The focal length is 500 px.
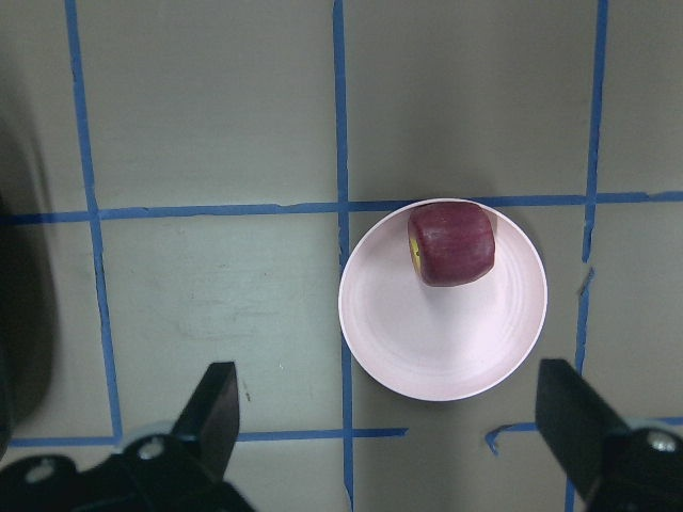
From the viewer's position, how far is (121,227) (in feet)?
1.583

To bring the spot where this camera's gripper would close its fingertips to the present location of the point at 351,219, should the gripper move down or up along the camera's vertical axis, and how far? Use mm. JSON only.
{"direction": "up", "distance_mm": 73}

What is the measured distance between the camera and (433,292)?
496mm

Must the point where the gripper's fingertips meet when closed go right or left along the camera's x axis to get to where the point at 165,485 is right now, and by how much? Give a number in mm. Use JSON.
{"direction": "left", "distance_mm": 45}

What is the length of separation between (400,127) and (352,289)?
0.528 feet

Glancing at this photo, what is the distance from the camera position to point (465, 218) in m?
0.417

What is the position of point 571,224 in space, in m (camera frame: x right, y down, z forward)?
(0.217, -0.029, 0.489)

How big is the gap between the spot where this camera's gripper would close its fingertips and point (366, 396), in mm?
377

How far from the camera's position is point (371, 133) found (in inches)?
18.52

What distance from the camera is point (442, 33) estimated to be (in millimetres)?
455

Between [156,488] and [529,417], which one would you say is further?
[529,417]

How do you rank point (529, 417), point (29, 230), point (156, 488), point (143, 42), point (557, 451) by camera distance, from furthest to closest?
point (529, 417) > point (29, 230) > point (143, 42) > point (557, 451) > point (156, 488)

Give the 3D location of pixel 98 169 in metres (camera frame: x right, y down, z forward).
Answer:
(-0.238, -0.081, 0.472)

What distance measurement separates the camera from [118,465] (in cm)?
9.7

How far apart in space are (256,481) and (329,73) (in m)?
0.426

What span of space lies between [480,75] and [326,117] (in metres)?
0.148

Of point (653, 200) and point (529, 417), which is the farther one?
point (529, 417)

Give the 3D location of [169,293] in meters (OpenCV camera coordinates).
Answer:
(-0.180, 0.039, 0.496)

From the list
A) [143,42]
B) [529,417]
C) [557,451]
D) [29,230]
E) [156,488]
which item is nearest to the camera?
[156,488]

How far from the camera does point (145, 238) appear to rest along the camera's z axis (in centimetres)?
48.5

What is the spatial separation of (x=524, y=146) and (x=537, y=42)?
94mm

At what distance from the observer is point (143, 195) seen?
47.7cm

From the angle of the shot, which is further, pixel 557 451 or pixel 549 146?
pixel 549 146

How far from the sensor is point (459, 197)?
0.482 m

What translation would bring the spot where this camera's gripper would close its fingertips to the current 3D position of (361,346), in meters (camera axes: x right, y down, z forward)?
(0.000, 0.053, 0.337)

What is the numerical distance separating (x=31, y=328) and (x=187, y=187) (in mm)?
216

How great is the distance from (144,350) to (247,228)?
16.5 centimetres
